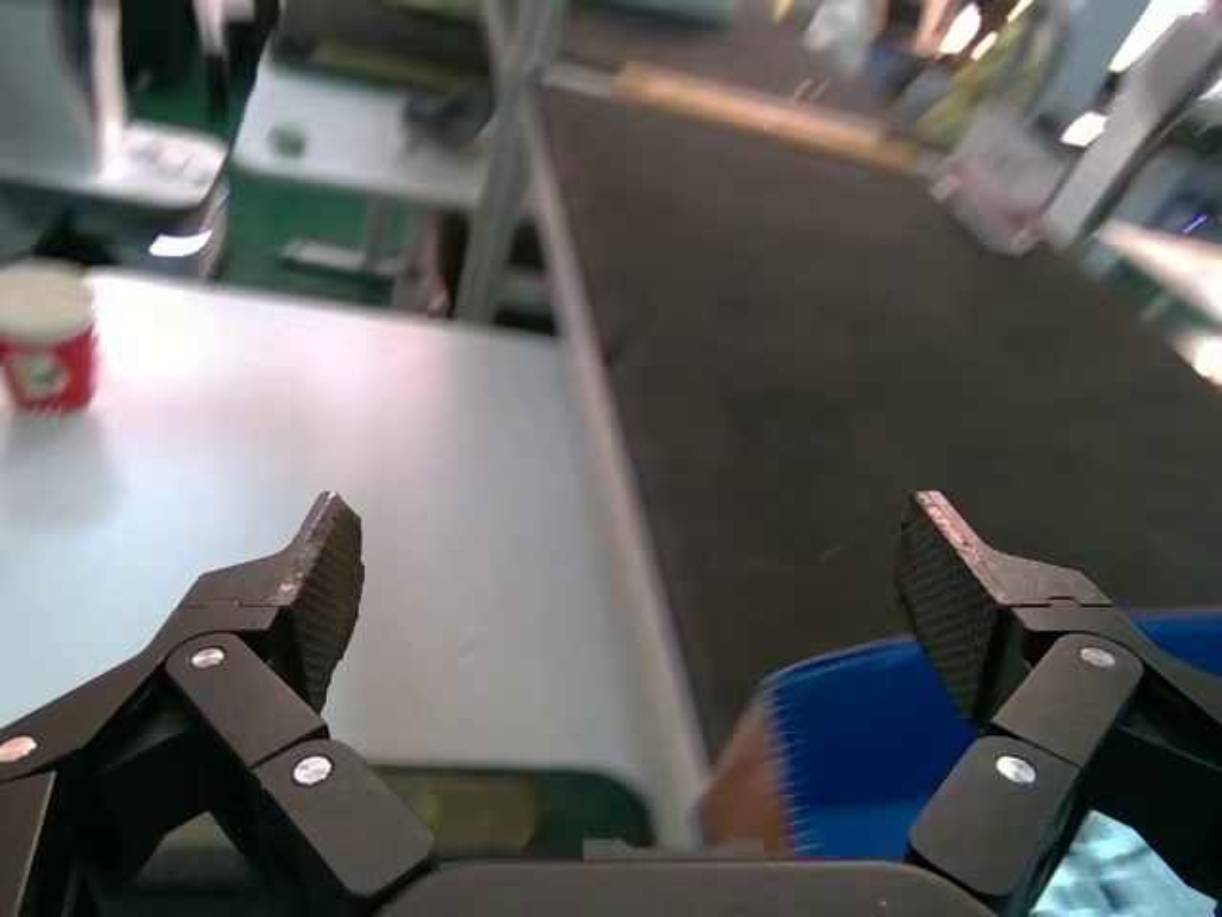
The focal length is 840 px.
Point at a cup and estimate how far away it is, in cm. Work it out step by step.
Position in the image: (35, 335)
Opposite edges: (26, 262), (41, 411)
Apparent size = sqrt((41 - 26)^2 + (411 - 262)^2) = 150 px
Physical size: about 11.8 cm
Depth = focal length * physical size / apparent size = 840 * 11.8 / 150 = 66.1 cm
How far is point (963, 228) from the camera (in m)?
0.910
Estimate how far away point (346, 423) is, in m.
0.766
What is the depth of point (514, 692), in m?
0.590
